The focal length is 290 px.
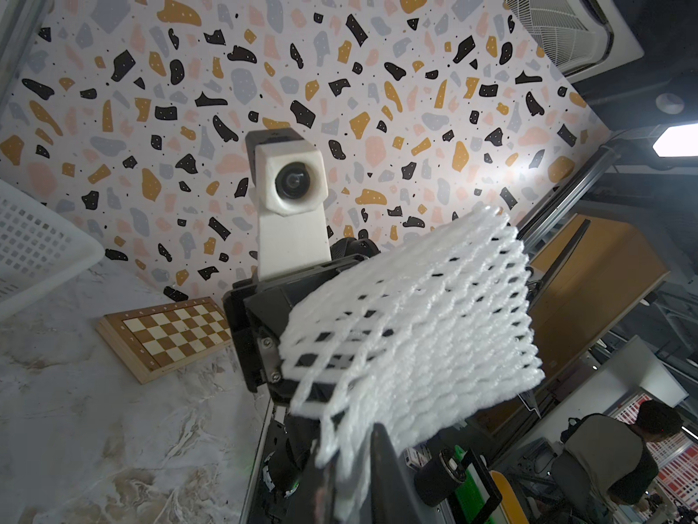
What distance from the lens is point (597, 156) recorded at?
67.5 cm

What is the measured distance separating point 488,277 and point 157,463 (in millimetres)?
488

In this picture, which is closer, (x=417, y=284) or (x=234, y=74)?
(x=417, y=284)

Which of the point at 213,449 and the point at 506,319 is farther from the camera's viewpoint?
the point at 213,449

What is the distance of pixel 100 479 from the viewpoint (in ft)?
1.129

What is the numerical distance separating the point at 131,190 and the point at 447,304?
755 mm

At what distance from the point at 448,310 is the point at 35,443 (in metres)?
0.480

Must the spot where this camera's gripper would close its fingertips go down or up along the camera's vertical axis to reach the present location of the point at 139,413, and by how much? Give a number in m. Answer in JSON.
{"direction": "down", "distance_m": 0.152}

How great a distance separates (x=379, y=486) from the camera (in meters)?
0.066

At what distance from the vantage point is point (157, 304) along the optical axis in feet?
2.030

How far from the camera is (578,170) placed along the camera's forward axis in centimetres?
70.8

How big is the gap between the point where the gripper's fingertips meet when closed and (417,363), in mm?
31

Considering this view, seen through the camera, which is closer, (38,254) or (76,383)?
(76,383)

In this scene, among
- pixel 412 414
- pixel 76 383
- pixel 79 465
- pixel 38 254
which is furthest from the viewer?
pixel 38 254

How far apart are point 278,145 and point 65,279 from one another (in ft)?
1.364

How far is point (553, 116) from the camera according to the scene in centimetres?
68.6

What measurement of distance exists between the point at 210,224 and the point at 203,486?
0.476m

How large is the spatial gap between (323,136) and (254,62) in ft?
0.610

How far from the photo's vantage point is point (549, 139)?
697 mm

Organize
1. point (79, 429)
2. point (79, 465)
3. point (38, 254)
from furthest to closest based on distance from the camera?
point (38, 254) → point (79, 429) → point (79, 465)

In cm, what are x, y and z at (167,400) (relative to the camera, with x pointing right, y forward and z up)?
(-28.9, 47.1, -20.7)

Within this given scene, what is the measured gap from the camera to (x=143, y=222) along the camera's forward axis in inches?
26.27

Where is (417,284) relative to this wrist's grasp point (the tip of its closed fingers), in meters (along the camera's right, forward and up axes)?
(0.022, 0.012, 0.046)

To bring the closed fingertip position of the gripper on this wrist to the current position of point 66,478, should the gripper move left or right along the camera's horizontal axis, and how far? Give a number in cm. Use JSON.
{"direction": "left", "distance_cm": 31.5}

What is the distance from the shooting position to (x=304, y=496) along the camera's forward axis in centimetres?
6.5

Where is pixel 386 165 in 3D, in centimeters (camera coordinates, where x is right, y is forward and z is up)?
(9.0, 69.3, 21.0)

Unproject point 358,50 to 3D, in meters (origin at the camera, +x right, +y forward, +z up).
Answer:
(0.021, 0.633, 0.414)
